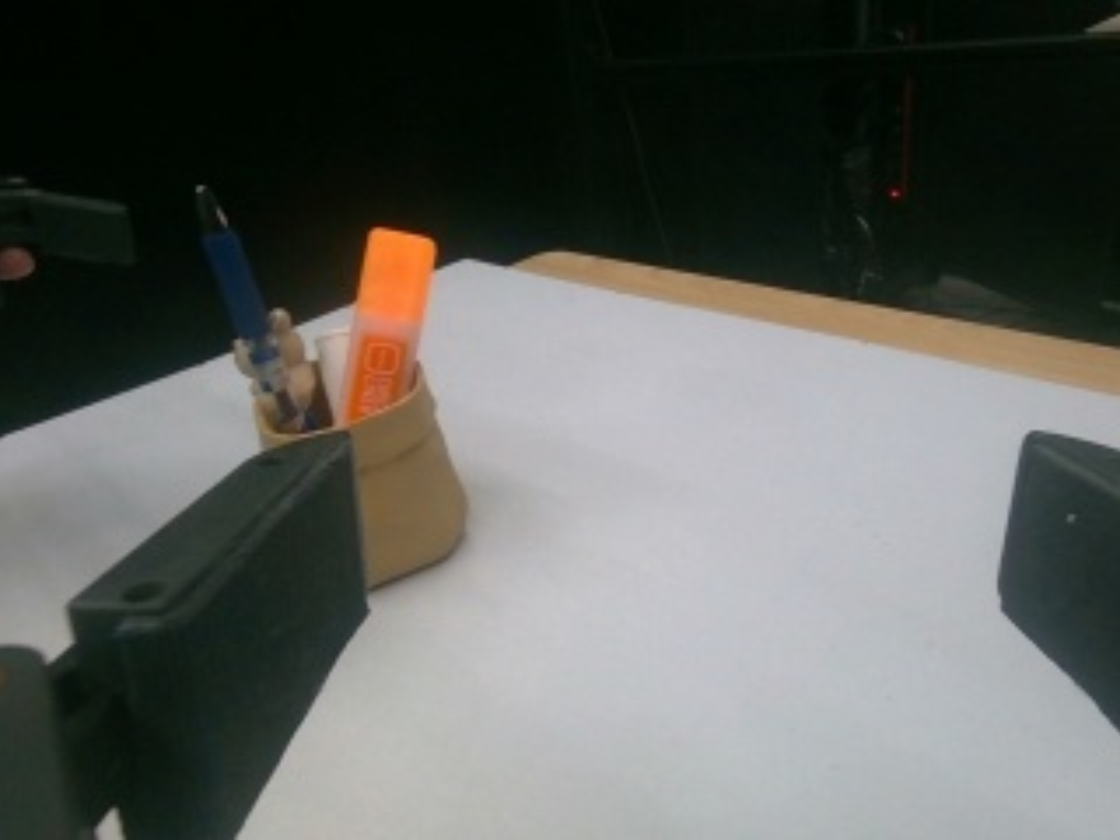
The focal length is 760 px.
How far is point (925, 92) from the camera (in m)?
1.95
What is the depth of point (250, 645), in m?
0.07
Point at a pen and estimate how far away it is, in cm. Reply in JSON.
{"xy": [218, 236], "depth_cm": 26.0}
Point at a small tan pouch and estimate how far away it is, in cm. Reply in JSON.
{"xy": [414, 498], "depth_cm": 30.0}
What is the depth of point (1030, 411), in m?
0.37
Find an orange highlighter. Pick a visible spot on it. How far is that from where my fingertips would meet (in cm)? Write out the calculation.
Where the fingertips would meet: at (663, 464), depth: about 11.2 cm
Orange highlighter: at (397, 253), depth: about 30.4 cm
Forward = object depth - fingertip depth = 30.4 - 11.2 = 19.2 cm
Right of the fingertips: about -9.1 cm
Down from the fingertips: about -7.3 cm
Straight-line distance = sqrt(forward^2 + right^2 + down^2) = sqrt(19.2^2 + (-9.1)^2 + (-7.3)^2) = 22.5 cm
